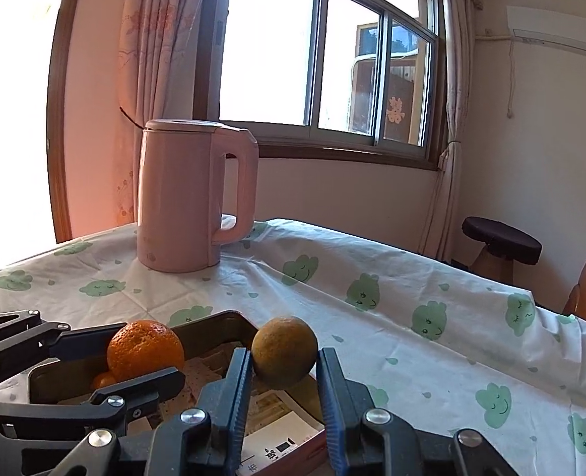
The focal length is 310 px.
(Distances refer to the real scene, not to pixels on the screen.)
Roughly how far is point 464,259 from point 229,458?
2.497 meters

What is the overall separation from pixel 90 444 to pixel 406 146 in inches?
87.38

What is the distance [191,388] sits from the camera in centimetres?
23.0

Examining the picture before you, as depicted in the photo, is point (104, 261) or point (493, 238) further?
point (493, 238)

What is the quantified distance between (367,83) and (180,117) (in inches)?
46.74

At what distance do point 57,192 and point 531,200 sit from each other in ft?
9.116

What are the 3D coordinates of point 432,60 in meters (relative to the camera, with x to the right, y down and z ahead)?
(1.031, -1.357, 1.865)

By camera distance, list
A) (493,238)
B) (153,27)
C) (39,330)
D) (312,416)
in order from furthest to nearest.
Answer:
(493,238)
(153,27)
(312,416)
(39,330)

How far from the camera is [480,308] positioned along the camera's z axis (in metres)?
0.322

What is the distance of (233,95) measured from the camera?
1.225 m

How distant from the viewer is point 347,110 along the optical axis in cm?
165.9

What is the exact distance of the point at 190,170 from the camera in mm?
395

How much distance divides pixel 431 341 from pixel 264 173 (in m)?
1.132

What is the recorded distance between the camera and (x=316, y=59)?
53.70 inches

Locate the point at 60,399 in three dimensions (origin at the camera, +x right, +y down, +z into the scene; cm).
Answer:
(-19.7, 12.9, 17.8)

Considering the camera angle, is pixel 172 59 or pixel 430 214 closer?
pixel 172 59

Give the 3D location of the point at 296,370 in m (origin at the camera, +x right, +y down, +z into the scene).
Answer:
(0.002, 0.048, 0.105)

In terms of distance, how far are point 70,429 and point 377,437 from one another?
0.373 ft

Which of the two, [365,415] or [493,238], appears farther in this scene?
[493,238]

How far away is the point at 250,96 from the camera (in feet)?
4.204

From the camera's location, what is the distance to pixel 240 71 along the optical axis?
1204mm

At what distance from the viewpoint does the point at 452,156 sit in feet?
6.629

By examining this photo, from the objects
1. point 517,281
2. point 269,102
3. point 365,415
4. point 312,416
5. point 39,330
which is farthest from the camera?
point 517,281
